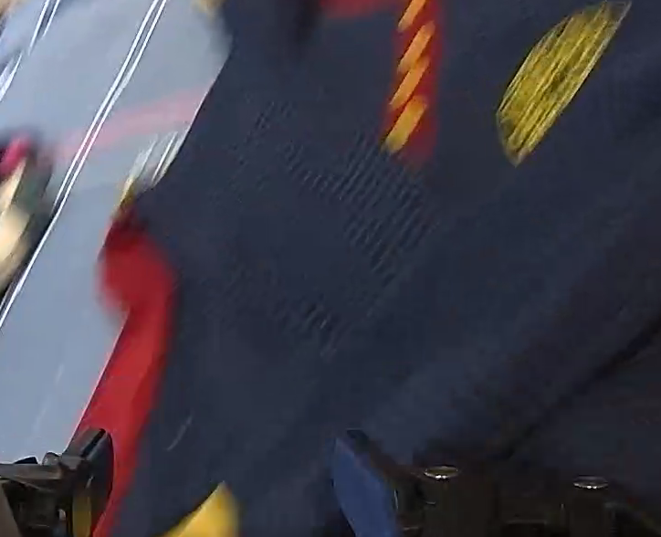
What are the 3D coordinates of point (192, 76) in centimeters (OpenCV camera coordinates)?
(-9.9, -14.2, 48.2)

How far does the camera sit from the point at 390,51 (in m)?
0.35

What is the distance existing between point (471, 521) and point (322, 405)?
186mm

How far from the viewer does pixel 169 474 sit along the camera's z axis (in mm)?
291

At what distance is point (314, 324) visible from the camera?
0.29 m

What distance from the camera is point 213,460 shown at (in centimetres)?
28.2

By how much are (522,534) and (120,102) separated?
524 mm

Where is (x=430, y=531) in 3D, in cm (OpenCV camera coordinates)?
(1.3, 3.2, 7.9)

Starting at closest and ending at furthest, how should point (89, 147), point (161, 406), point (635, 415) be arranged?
1. point (635, 415)
2. point (161, 406)
3. point (89, 147)

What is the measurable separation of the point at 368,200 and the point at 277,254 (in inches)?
1.96

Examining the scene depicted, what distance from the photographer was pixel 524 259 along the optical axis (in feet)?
0.81

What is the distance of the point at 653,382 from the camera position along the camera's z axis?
0.666 ft

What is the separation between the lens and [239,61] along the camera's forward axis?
0.40 metres

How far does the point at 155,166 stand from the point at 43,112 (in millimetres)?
256

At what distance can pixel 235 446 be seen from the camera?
0.915 feet

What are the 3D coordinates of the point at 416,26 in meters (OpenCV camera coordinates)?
(0.050, -0.131, 0.356)

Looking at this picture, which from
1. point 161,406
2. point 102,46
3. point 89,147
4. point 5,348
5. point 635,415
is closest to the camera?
point 635,415

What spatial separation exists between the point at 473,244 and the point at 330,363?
7.4 cm

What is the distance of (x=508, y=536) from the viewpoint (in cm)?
8.3

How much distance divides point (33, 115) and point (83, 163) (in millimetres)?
182

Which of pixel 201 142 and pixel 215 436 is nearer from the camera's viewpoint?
pixel 215 436

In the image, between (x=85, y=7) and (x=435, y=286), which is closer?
(x=435, y=286)
